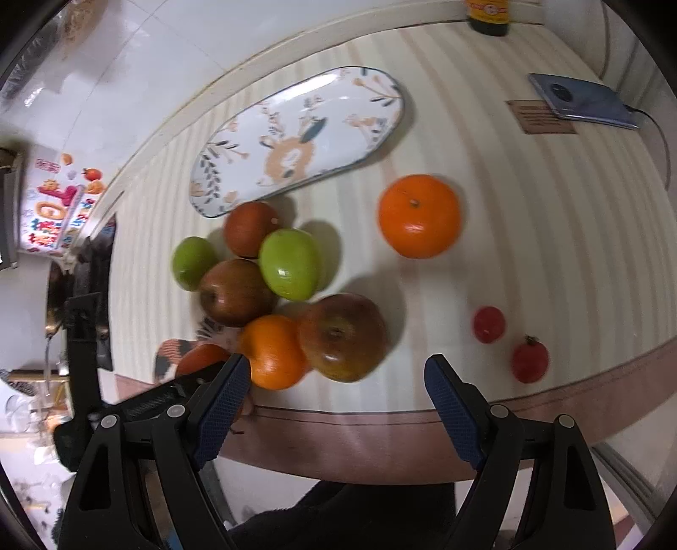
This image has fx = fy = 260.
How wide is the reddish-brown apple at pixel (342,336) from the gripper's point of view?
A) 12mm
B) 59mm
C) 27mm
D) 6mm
B

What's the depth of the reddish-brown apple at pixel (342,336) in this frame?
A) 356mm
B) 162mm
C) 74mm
B

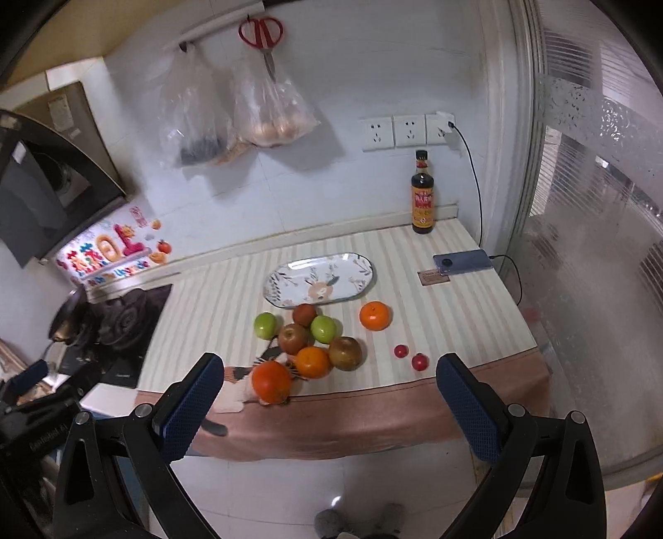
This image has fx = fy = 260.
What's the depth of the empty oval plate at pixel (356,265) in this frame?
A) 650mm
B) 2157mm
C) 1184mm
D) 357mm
A

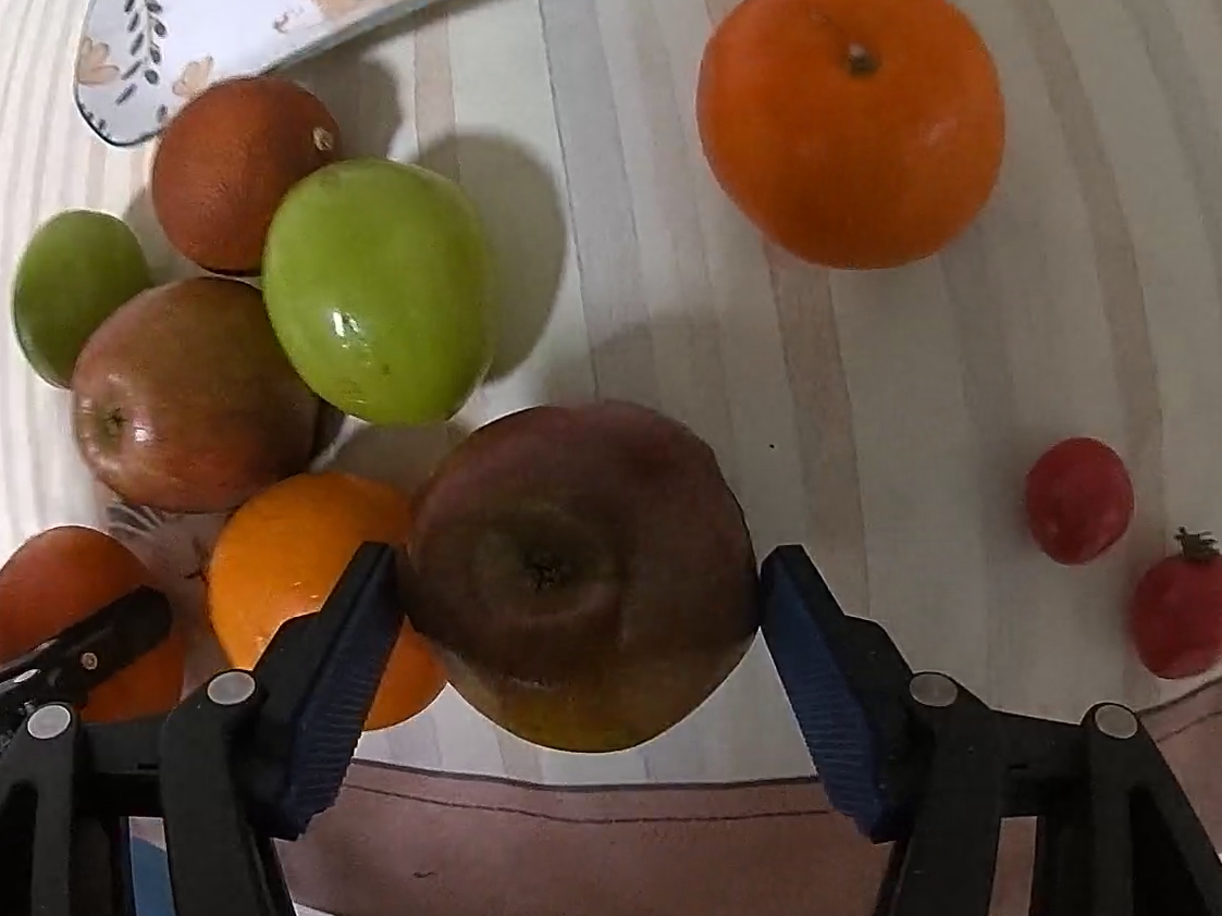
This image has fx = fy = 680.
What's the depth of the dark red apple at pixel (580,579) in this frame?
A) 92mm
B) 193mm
A

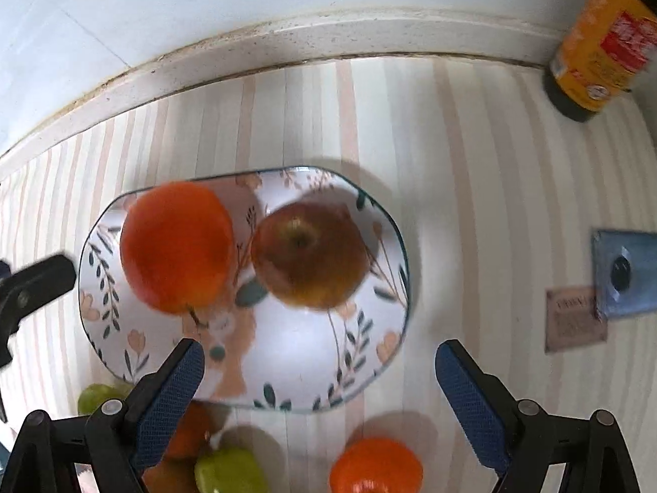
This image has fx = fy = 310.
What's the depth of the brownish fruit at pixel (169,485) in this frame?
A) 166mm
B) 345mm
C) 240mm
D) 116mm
A

